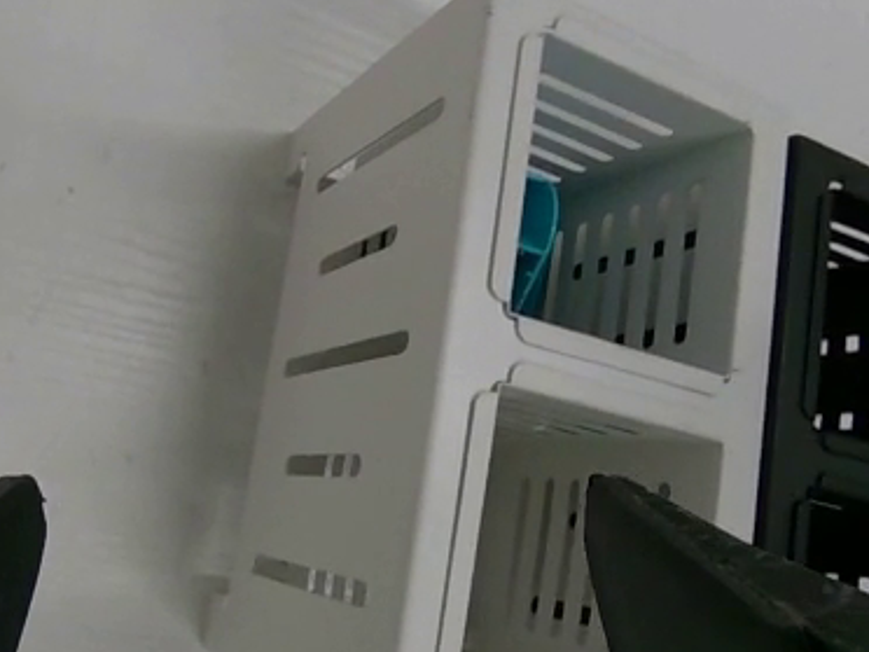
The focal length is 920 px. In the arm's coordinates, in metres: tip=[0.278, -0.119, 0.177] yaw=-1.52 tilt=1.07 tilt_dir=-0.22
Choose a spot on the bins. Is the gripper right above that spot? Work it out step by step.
Bins: at (358, 405)
Where the gripper would land: (105, 503)
Gap right in the picture ~ 0.046 m
Gap up in the picture ~ 0.025 m
Picture right, in the arm's axes = (cos(yaw), sin(yaw)) = (cos(-1.52), sin(-1.52)) = (0.051, -0.999)
Picture up, in the arm's axes = (-sin(yaw), cos(yaw)) = (0.999, 0.051)
Move = gap right * picture right + gap up * picture up = 0.046 * (0.051, -0.999) + 0.025 * (0.999, 0.051) = (0.027, -0.045) m
New position = tip + move = (0.278, -0.119) + (0.027, -0.045) = (0.305, -0.164) m
Length of the move = sqrt(0.027**2 + (-0.045)**2) = 0.052 m
Lined up (within 0.02 m)? 0.052 >= 0.02, so no
